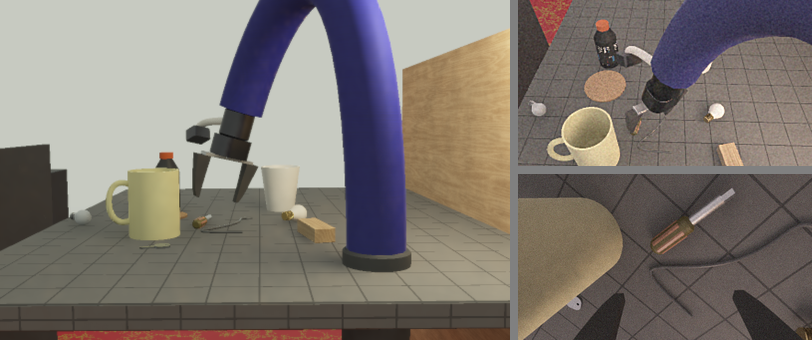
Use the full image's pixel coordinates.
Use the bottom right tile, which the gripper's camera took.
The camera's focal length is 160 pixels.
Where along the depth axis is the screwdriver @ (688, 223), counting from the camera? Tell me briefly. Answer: It's roughly 13.5 cm from the lens.
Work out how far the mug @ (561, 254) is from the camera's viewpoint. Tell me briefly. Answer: 9.6 cm from the camera.
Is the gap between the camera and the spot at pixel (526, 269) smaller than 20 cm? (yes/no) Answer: yes
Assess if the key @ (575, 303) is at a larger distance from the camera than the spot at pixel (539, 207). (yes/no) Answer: yes
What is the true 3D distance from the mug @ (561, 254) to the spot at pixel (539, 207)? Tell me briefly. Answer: I'd say 3.5 cm.
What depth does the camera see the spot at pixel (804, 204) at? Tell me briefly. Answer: The camera is 12.8 cm from the spot at pixel (804, 204).
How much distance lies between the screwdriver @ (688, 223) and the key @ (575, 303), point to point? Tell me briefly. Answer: 18.5 cm or so.
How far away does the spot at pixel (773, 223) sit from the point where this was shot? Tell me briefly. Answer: It's roughly 13.7 cm from the lens.
